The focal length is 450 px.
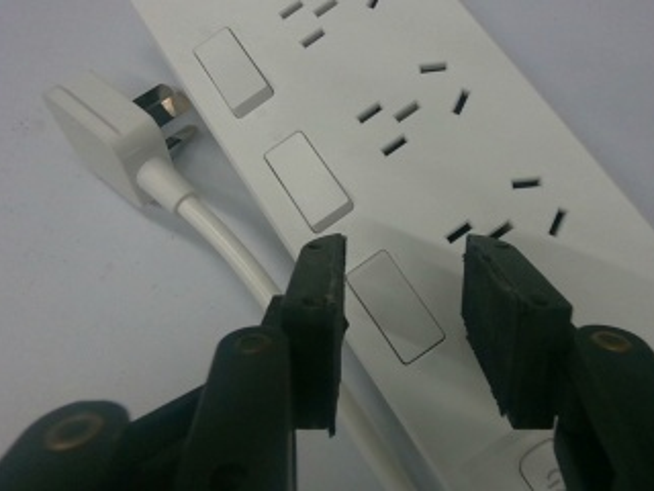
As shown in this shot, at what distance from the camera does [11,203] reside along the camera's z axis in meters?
0.178

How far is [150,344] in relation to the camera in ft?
0.522

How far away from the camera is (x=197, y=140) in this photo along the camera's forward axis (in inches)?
6.63

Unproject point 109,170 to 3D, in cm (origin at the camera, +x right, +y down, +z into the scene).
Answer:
(-7.1, -2.4, 15.2)

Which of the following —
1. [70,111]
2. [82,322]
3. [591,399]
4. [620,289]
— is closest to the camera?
[591,399]

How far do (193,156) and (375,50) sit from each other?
3.02 inches

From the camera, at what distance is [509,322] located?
72 mm

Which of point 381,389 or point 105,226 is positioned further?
point 105,226

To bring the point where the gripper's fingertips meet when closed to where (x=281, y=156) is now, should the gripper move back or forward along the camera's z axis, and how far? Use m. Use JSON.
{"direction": "forward", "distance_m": 0.023}

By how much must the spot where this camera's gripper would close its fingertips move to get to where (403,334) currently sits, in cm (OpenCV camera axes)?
(0.2, 1.8, 0.8)

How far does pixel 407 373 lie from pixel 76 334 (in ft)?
0.393

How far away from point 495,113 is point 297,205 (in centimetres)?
6.3

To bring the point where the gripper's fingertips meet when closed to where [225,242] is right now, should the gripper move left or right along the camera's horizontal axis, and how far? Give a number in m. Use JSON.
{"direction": "left", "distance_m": 0.048}

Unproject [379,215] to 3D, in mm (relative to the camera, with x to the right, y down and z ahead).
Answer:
(15, -8, 126)

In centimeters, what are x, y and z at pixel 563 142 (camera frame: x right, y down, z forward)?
(6.6, -2.9, 11.9)

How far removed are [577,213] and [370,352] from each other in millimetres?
68

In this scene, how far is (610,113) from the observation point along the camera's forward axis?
0.141 meters

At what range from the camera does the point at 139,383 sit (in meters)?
0.158

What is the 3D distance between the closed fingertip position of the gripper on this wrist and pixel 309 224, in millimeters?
31

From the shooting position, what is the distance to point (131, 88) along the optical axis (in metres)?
0.177

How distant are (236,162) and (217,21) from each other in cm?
4.9

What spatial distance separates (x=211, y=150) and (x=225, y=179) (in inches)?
0.49

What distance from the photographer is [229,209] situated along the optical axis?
162mm

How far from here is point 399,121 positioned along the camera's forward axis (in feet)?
0.423

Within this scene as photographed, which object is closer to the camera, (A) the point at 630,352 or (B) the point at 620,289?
(A) the point at 630,352

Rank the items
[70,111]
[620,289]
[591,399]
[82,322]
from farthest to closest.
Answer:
[82,322] > [70,111] > [620,289] > [591,399]

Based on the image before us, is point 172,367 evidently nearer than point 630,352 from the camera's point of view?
No
